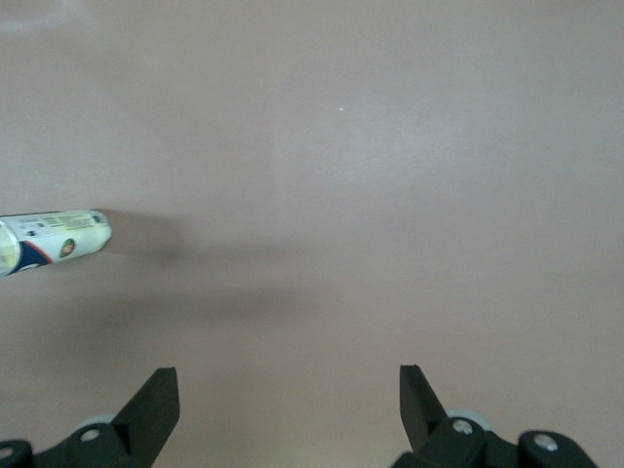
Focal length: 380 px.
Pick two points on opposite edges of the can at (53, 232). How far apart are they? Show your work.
Actual span ≈ 7.1 cm
Edges: (52, 211), (56, 261)
Span in the image = √((56 - 52)² + (261 - 211)²) = 50 px
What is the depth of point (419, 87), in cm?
59.7
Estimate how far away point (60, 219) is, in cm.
52.0
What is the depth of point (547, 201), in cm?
61.3
